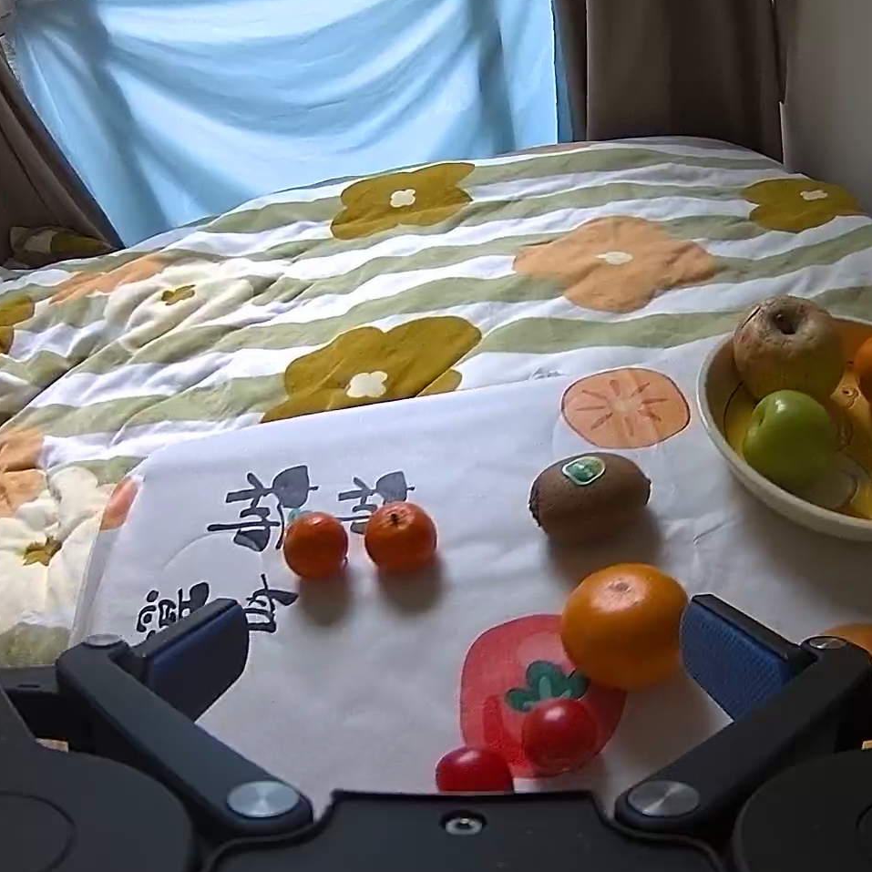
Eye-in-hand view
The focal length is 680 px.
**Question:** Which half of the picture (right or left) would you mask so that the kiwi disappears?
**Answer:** Right

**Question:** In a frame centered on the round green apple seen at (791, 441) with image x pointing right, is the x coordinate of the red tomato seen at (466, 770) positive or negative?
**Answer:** Negative

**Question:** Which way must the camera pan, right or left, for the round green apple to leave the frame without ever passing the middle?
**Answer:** Left

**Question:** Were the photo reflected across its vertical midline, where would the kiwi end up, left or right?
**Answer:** Left

